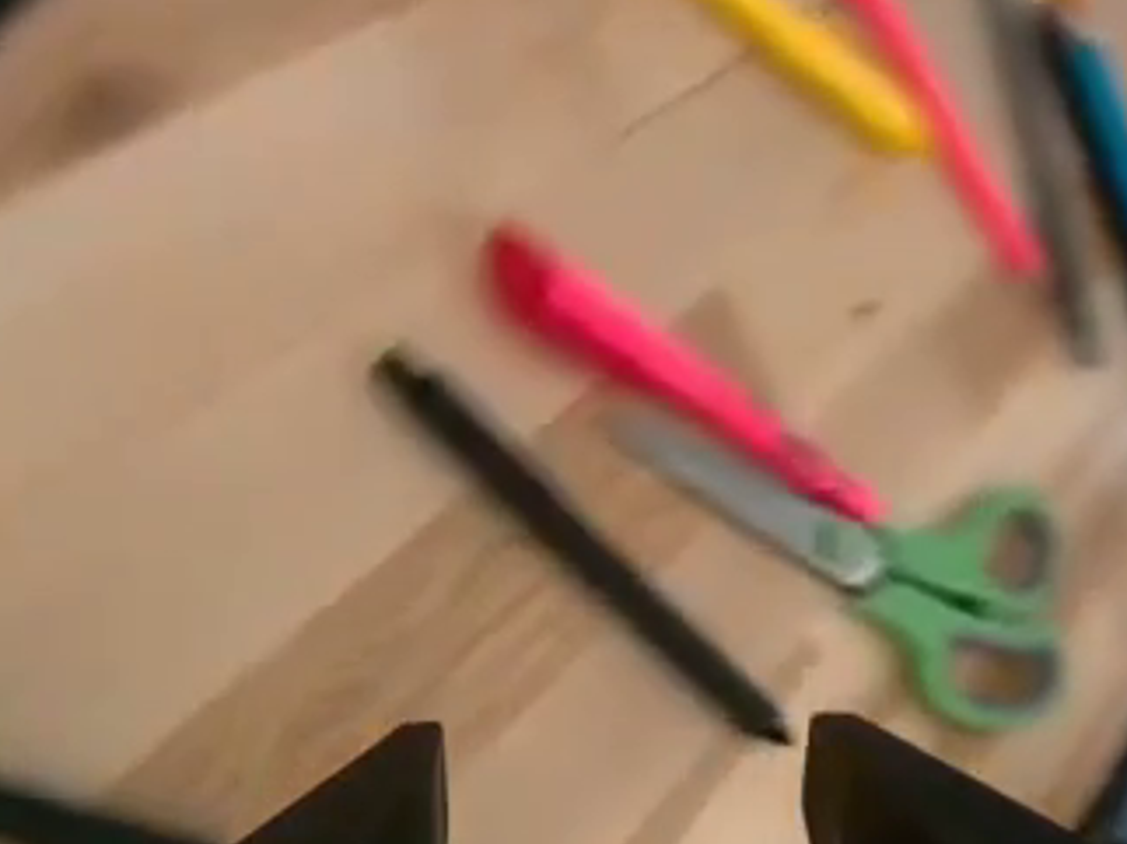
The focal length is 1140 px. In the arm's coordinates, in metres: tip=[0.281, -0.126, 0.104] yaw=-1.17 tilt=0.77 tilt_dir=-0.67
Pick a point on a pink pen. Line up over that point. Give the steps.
Pink pen: pixel (554, 299)
Where the gripper would land: (167, 680)
Gap right in the image ≈ 0.077 m
Gap up in the image ≈ 0.075 m
Image right, in the arm's axes = (cos(yaw), sin(yaw)) = (cos(-1.17), sin(-1.17)) = (0.390, -0.921)
Image up, in the arm's axes = (-sin(yaw), cos(yaw)) = (0.921, 0.390)
Move = gap right × image right + gap up × image up = 0.077 × (0.390, -0.921) + 0.075 × (0.921, 0.390) = (0.099, -0.042) m
Goal = tip + move = (0.281, -0.126) + (0.099, -0.042) = (0.380, -0.168) m
Distance to move = √(0.099² + (-0.042)²) = 0.108 m
Lined up to begin with (within 0.02 m)? 0.108 ≥ 0.02, so no
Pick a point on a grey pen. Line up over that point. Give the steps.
Grey pen: pixel (1006, 19)
Where the gripper would land: (167, 680)
Gap right in the image ≈ 0.267 m
Gap up in the image ≈ 0.192 m
Image right, in the arm's axes = (cos(yaw), sin(yaw)) = (cos(-1.17), sin(-1.17)) = (0.390, -0.921)
Image up, in the arm's axes = (-sin(yaw), cos(yaw)) = (0.921, 0.390)
Move = gap right × image right + gap up × image up = 0.267 × (0.390, -0.921) + 0.192 × (0.921, 0.390) = (0.281, -0.171) m
Goal = tip + move = (0.281, -0.126) + (0.281, -0.171) = (0.562, -0.297) m
Distance to move = √(0.281² + (-0.171)²) = 0.329 m
Lined up to begin with (within 0.02 m)? 0.329 ≥ 0.02, so no
